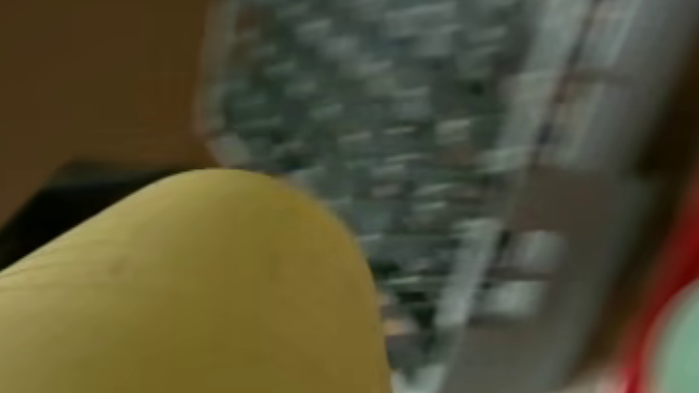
sensor-to-pixel (513, 356) distance - 40 centimeters
pixel (528, 317) vs pixel (123, 106) nearer camera - pixel (528, 317)
pixel (660, 121) z distance from camera - 34 centimeters
pixel (180, 315) depth - 8 centimeters
depth at pixel (222, 278) - 9 centimeters
depth to pixel (480, 315) - 38 centimeters
